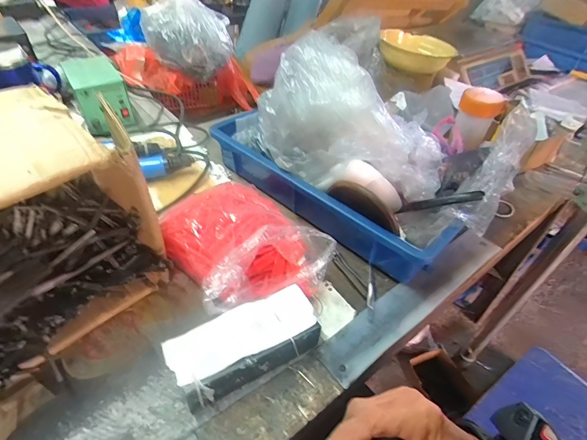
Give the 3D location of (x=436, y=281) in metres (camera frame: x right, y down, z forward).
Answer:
(0.194, 0.084, 0.475)

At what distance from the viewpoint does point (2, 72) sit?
696mm

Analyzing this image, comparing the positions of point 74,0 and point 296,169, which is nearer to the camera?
point 296,169

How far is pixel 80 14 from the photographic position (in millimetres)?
1595

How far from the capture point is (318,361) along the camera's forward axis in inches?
15.41

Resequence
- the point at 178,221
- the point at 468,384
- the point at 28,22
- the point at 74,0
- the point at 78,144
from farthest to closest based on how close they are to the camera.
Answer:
the point at 74,0
the point at 28,22
the point at 468,384
the point at 178,221
the point at 78,144

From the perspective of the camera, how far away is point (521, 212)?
0.611 meters

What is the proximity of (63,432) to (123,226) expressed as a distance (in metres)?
0.210

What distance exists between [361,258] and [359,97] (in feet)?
0.739

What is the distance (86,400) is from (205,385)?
13.2cm

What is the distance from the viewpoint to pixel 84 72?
673mm

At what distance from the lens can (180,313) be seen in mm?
431

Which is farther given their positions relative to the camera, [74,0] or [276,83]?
[74,0]

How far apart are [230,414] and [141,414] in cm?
8.6

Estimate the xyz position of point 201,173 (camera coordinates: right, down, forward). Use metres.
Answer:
(-0.164, -0.083, 0.629)

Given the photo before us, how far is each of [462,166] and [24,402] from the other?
64.9cm

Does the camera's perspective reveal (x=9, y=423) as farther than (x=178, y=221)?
No

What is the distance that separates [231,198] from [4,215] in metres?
0.235

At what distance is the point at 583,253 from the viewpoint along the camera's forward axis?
1.399 meters

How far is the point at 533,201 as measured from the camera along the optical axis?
0.639 metres

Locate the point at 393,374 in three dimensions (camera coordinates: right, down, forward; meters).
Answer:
(0.301, 0.464, 1.049)

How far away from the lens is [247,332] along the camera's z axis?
1.209 feet

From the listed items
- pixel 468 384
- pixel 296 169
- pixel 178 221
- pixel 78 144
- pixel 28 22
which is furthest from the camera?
pixel 28 22
